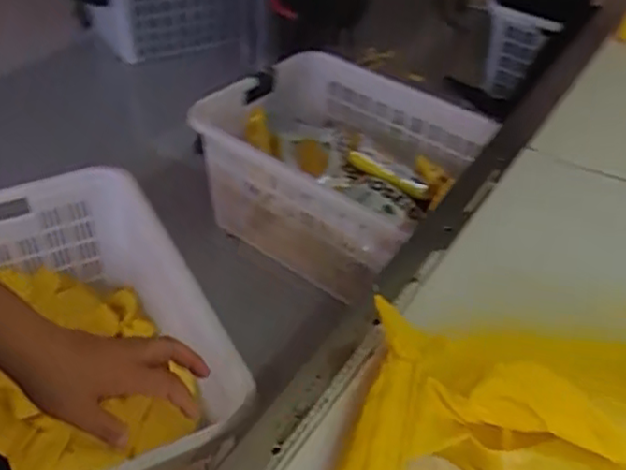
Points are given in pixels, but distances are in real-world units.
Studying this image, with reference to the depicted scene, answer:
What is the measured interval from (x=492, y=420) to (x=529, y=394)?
0.038 meters

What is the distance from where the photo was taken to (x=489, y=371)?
574 mm

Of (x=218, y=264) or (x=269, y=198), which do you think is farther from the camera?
(x=218, y=264)

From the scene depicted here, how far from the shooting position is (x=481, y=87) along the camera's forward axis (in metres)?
2.529

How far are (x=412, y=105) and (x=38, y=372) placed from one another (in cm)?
151.7

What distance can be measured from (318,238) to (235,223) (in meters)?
0.306

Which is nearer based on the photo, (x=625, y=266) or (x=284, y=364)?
(x=625, y=266)

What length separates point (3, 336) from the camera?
0.477 meters

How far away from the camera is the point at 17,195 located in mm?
1529

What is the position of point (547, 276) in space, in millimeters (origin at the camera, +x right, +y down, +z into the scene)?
(420, 74, 1189)

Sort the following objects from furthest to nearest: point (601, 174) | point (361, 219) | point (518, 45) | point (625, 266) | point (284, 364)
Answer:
point (518, 45)
point (284, 364)
point (361, 219)
point (625, 266)
point (601, 174)

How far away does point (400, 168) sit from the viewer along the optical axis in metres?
1.750

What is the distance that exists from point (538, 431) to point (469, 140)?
1421mm

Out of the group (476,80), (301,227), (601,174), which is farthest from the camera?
(476,80)

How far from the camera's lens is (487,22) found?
2.277m

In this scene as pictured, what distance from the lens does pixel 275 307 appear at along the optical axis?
1.978 metres

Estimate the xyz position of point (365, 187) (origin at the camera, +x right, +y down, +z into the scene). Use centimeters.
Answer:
(13.5, -12.2, 171.4)

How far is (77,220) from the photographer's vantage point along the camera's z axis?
154.9cm

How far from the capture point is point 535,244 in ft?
3.811

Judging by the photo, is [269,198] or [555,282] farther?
[269,198]

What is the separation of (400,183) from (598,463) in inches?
49.46

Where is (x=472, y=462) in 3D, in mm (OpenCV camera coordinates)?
(134, 190, 558)

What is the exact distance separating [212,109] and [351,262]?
0.520 meters
